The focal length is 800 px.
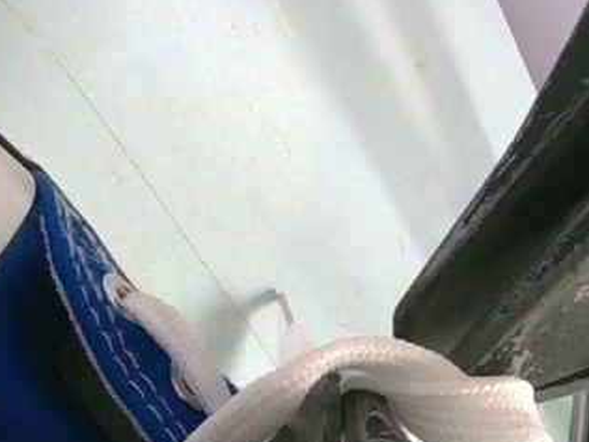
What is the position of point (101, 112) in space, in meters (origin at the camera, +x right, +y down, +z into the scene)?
(-0.045, -0.025, 0.196)

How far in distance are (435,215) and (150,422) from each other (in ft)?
0.832

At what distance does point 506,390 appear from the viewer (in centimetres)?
11.6

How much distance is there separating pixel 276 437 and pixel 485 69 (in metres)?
0.425

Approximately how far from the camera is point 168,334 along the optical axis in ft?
0.408

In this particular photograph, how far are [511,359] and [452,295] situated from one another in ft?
0.053

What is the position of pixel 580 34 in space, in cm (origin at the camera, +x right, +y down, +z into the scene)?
(5.0, -3.3, 14.0)

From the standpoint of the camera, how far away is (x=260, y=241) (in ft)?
0.766

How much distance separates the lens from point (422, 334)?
138 millimetres

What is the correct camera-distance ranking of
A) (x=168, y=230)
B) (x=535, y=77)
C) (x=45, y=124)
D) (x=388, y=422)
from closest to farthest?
(x=388, y=422)
(x=45, y=124)
(x=168, y=230)
(x=535, y=77)

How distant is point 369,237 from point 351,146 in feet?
0.120

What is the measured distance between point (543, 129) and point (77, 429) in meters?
0.089

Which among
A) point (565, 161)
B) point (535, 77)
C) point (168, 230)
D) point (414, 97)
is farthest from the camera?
point (535, 77)

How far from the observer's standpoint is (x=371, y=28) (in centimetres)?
35.8

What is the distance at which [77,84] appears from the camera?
19.3 centimetres

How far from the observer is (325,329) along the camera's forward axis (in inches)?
9.76

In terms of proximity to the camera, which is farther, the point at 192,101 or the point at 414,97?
the point at 414,97

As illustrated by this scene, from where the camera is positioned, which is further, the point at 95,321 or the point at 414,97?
the point at 414,97

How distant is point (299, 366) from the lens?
0.376 feet

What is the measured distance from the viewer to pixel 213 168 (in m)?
0.227

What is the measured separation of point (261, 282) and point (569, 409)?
27.7 centimetres

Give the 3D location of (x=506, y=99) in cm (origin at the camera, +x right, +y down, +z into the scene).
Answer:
(13.7, -7.7, 51.5)

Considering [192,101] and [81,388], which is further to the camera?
[192,101]
